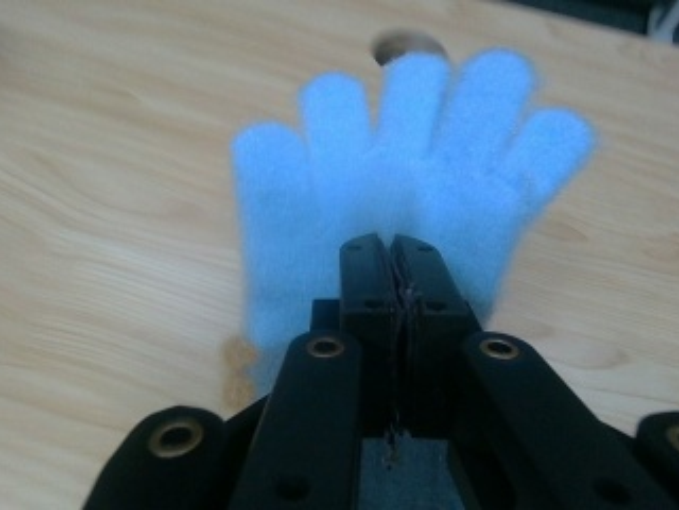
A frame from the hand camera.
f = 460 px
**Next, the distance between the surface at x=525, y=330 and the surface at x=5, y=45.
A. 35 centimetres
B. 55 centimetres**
A

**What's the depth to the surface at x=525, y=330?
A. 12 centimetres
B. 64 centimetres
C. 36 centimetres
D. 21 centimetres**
D

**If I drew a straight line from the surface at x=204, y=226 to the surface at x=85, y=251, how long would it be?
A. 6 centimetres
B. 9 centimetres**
A

